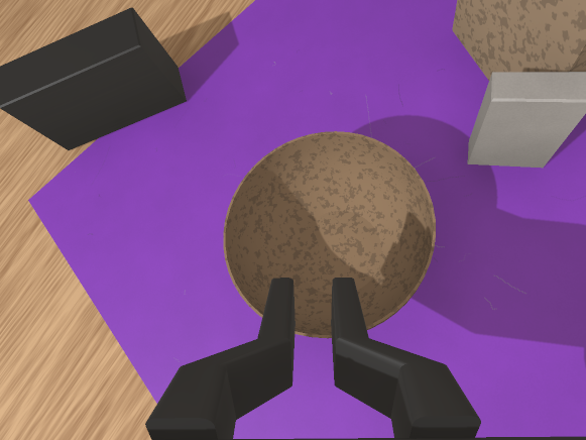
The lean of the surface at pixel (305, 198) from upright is 44 deg.
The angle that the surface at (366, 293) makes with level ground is 38 deg.
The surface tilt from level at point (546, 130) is 90 deg.
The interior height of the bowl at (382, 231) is 4 centimeters.
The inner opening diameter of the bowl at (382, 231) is 9 centimeters.
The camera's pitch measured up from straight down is 24 deg.
